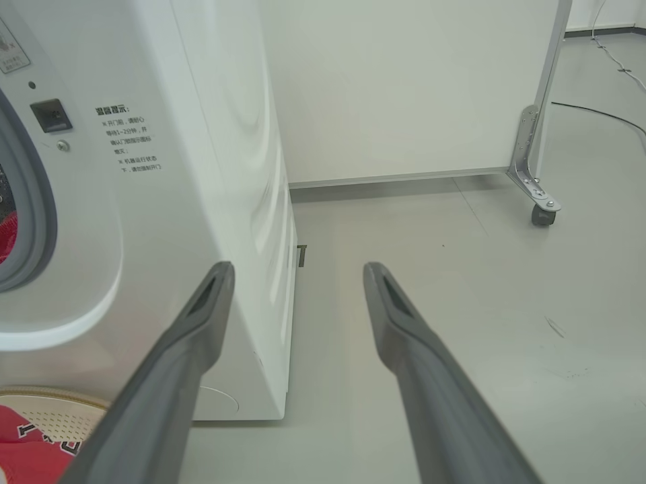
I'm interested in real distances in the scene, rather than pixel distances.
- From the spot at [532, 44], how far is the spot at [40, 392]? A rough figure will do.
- They're about 112 cm apart.
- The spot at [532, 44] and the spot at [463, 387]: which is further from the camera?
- Probably the spot at [532, 44].
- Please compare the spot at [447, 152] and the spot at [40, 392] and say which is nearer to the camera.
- The spot at [40, 392] is in front.
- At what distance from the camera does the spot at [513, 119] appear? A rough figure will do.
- 88 cm.
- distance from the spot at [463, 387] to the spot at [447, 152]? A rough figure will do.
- approx 94 cm
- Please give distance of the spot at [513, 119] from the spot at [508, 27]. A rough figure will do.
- About 21 cm.
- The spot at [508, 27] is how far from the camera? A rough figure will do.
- Estimated at 76 cm.
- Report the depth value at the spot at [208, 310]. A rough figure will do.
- 9 cm or so.
